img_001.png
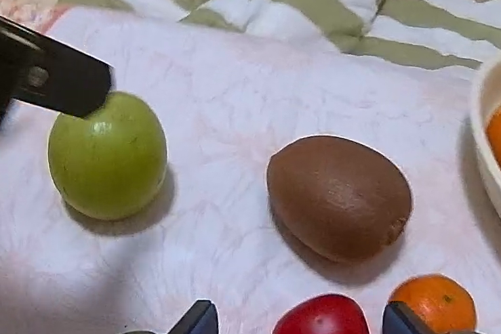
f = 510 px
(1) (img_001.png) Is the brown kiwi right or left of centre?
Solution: Right.
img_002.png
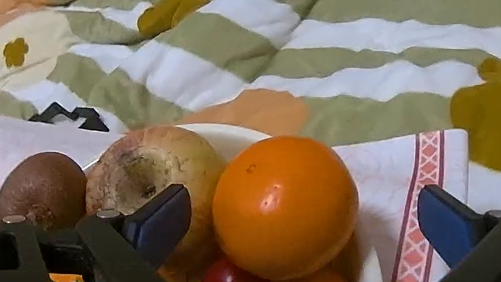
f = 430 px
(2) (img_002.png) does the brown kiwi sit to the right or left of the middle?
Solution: Left.
